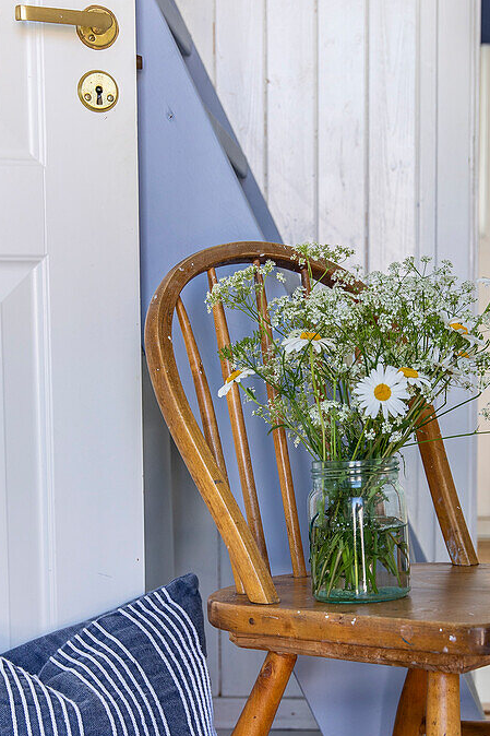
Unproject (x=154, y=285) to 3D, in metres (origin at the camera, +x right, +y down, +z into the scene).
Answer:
(-0.13, -0.11, 1.50)

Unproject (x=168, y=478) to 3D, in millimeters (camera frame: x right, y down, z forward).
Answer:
(-134, 195, 1862)

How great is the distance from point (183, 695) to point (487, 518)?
10.1 feet

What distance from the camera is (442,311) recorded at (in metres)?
1.14

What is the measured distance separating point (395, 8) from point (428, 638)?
128 cm

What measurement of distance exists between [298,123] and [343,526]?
1018 millimetres

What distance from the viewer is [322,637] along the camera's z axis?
40.6 inches

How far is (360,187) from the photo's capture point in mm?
1910

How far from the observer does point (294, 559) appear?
129 cm

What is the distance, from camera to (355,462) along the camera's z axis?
1.10 meters

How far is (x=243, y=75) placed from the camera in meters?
1.93

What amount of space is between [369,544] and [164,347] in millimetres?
325

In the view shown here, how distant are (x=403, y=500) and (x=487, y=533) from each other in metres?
3.17

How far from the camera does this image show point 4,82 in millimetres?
1368

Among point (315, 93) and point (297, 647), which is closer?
point (297, 647)

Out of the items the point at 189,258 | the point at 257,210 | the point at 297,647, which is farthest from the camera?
the point at 257,210

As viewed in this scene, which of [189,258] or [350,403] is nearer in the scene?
[350,403]

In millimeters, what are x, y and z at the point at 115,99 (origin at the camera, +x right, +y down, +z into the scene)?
(-165, -341, 1392)

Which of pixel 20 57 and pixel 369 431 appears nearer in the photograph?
pixel 369 431

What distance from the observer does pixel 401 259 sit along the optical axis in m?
1.91

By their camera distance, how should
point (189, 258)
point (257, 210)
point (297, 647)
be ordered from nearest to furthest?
point (297, 647) → point (189, 258) → point (257, 210)

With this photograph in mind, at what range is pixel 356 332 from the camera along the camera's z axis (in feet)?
3.63

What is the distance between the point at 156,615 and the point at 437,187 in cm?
95
